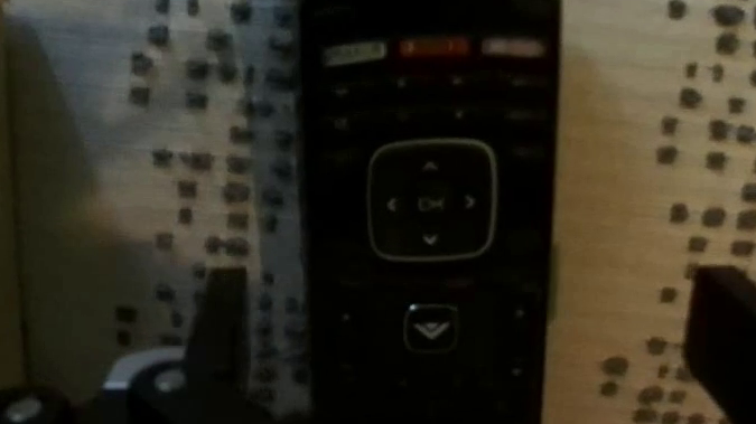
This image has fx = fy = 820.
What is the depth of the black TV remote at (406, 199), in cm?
17.1
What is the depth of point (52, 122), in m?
0.182
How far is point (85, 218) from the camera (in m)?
0.188
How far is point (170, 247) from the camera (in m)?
0.191
